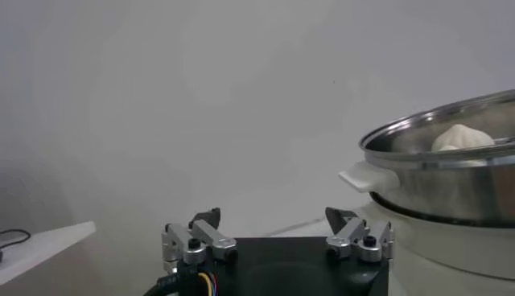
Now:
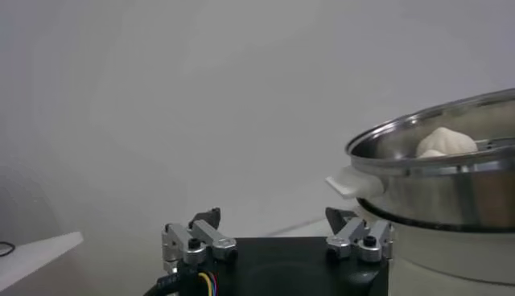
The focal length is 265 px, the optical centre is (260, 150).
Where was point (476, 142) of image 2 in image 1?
[495, 140]
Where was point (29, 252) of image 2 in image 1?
[45, 239]
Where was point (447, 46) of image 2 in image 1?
[464, 43]
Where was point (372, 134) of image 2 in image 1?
[387, 130]
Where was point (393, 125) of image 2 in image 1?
[409, 121]
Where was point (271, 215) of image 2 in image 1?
[280, 211]
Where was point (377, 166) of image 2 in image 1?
[393, 160]
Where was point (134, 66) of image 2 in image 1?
[148, 60]
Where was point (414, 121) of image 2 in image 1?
[430, 117]
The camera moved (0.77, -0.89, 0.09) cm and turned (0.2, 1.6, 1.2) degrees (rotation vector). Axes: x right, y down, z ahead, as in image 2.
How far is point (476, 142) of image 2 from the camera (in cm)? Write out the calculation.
In image 1: (495, 140)
Lens distortion: small
With the camera's turn undone = (495, 140) rotated by (-0.2, -1.6, -1.2) degrees = (482, 136)
Shift in x = 482 - 476 = 6 px, too small to triangulate
Depth ≈ 42.6 cm
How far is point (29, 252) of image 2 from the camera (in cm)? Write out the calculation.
In image 1: (45, 239)
Lens distortion: small
With the camera's turn undone = (45, 239) rotated by (-0.2, -1.6, -1.2) degrees = (34, 247)
Shift in x = 34 - 29 = 5 px, too small to triangulate
Depth ≈ 46.1 cm
